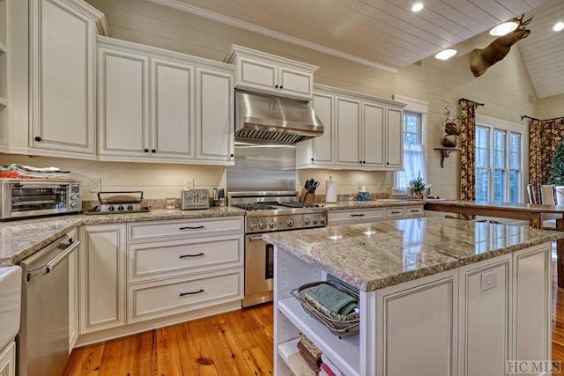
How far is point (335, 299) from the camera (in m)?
1.044
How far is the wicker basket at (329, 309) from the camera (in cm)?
100.1
